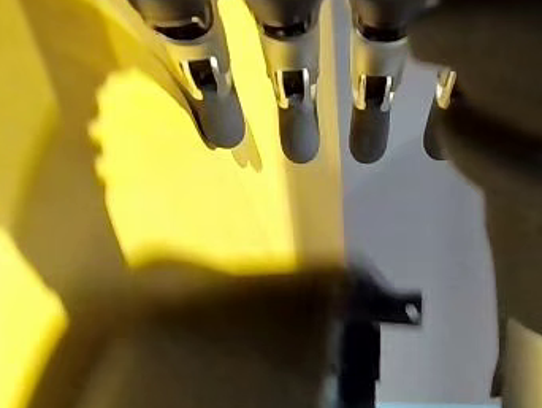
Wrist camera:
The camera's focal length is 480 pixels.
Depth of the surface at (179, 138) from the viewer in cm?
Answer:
17.4 centimetres
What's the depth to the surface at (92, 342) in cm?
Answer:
13.6 centimetres
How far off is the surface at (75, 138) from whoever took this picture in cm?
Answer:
14.0 centimetres
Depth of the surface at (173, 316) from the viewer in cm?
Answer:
14.3 centimetres
